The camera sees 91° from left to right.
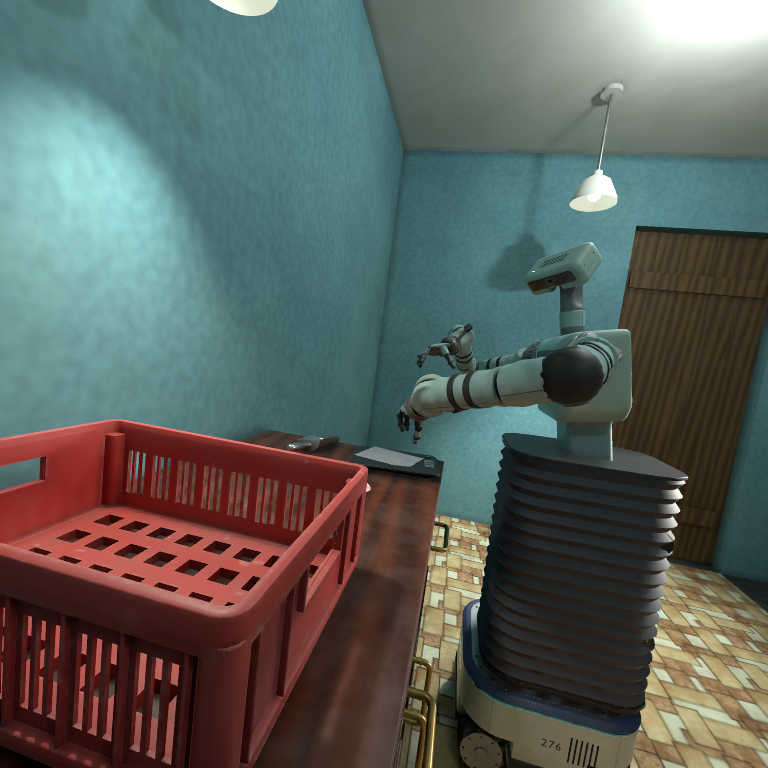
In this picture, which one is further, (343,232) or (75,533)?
(343,232)

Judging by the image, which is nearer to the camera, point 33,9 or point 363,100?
point 33,9

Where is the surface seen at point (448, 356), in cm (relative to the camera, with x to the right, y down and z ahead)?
(20.2, -8.6, 116.9)

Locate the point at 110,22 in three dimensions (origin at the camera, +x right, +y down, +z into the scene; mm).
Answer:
(-398, -526, 543)

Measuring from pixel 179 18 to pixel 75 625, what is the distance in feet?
3.00

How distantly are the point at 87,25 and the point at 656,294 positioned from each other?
2738 mm

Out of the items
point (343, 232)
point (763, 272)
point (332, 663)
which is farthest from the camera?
point (763, 272)

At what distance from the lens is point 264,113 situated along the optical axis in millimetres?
935

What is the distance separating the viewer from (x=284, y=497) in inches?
19.98

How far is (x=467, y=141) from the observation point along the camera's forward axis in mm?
2281

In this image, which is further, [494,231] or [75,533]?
[494,231]

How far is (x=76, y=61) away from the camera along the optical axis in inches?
19.98

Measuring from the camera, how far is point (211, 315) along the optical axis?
2.784 feet

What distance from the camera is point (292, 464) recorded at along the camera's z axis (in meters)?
0.50

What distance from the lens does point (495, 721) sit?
959 millimetres

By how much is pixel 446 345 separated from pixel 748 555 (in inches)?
97.95

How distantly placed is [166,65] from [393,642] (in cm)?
93.7

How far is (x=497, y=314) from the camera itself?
2417 millimetres

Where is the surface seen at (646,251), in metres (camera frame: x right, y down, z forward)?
(1.609, -0.812, 2.288)

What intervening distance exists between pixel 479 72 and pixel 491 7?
0.33 metres

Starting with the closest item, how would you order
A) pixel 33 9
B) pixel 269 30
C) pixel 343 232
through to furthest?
pixel 33 9 < pixel 269 30 < pixel 343 232

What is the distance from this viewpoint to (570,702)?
95.4 cm

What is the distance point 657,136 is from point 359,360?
2018mm
